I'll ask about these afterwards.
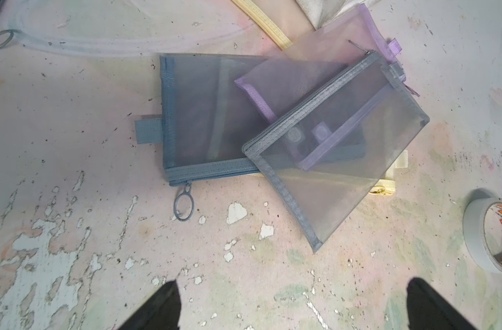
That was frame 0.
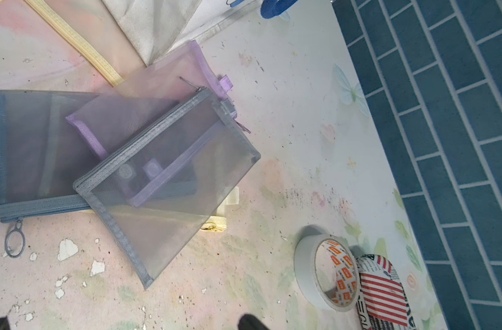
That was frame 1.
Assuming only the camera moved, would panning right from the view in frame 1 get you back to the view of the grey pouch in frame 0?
no

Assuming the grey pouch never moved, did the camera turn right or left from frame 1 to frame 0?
left

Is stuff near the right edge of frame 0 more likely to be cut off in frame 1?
no

